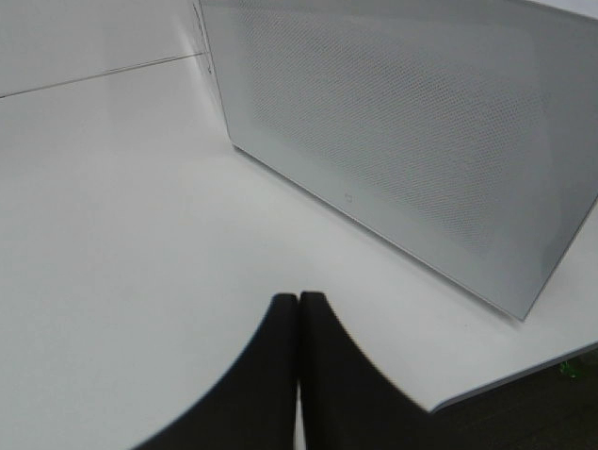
[request] Give the range difference of point <141, 359> relative to point <558, 61>. (Unit: cm) Roughly is fine. Leave out the unit.
[reply] 17
[request] farther from camera: the white table at <121, 235> or point <186, 434>?
[reply] white table at <121, 235>
[request] Assess if point <272, 19> is at a larger distance from the camera than point <194, 292>.
[reply] no
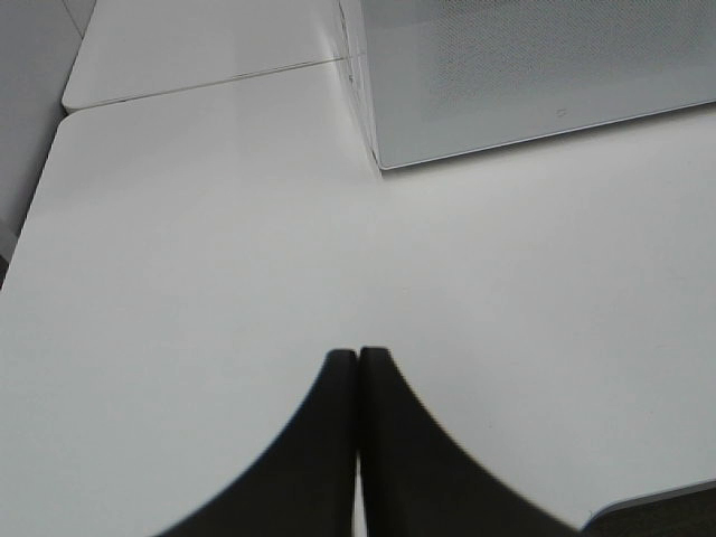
[request] Give the range difference of the white microwave at <526, 67> relative to point <305, 418>. (Unit: cm) Roughly is fine. Leave out the unit.
[reply] 38
[request] farther from camera: point <222, 114> or point <549, 300>?
[reply] point <222, 114>
[request] Assess if point <141, 248> is at a larger distance from the camera than point <539, 404>.
[reply] yes
